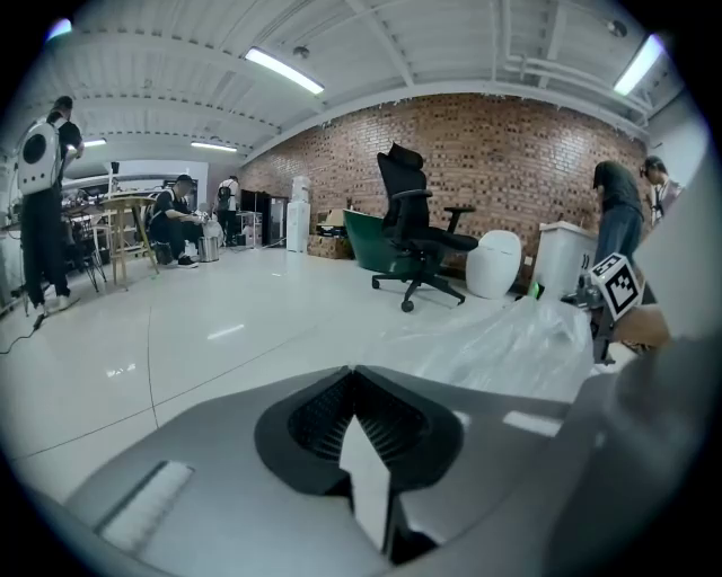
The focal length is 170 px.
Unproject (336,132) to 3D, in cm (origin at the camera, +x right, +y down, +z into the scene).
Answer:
(-32.4, -255.2, 224.2)

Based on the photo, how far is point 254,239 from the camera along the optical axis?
3.327 m

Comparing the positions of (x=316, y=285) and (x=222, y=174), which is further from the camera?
(x=222, y=174)

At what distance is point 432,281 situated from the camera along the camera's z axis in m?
1.086

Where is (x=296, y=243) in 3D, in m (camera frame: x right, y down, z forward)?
(-0.989, -0.703, 2.676)

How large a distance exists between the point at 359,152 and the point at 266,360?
2805 millimetres

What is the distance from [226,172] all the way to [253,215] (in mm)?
2663

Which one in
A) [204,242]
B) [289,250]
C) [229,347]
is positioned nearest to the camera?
[229,347]

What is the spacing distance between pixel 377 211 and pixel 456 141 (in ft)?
4.438

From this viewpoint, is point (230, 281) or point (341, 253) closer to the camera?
point (230, 281)

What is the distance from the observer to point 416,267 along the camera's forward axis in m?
1.157

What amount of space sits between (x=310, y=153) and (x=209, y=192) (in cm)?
360.8

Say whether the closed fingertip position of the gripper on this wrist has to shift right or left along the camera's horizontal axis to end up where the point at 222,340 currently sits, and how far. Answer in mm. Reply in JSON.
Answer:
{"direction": "left", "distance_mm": 496}

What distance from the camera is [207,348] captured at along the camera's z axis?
45.8 centimetres

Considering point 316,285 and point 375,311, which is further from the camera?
point 316,285

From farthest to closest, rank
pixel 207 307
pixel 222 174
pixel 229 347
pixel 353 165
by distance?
1. pixel 222 174
2. pixel 353 165
3. pixel 207 307
4. pixel 229 347

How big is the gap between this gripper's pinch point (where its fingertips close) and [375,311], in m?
0.788

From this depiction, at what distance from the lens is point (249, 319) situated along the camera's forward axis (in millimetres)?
683

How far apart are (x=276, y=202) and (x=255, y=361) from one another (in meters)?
3.335

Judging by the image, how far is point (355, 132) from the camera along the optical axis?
2.085m

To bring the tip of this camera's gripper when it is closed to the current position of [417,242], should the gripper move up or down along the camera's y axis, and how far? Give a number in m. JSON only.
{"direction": "up", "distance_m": 0.295}

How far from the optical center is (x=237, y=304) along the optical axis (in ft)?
2.613

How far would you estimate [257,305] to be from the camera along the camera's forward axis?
812 millimetres

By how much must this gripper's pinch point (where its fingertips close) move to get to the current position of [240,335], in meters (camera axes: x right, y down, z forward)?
(-0.448, 0.132, 0.457)

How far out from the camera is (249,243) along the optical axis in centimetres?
341.4

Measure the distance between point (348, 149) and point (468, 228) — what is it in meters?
2.102

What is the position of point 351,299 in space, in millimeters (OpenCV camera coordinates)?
(-31, 76, 1022)
